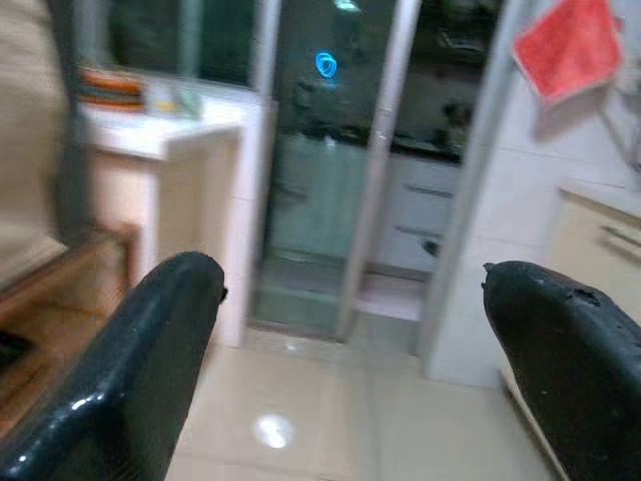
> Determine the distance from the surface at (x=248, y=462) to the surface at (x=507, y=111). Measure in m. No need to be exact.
1.07 m.
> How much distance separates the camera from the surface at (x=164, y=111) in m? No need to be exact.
0.96 m.
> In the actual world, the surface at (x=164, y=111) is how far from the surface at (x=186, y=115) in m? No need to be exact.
0.07 m.
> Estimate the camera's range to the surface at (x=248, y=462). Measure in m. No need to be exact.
0.94 m.
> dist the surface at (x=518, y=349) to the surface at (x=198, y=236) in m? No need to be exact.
0.92 m.
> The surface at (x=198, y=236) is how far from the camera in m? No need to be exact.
0.95 m.
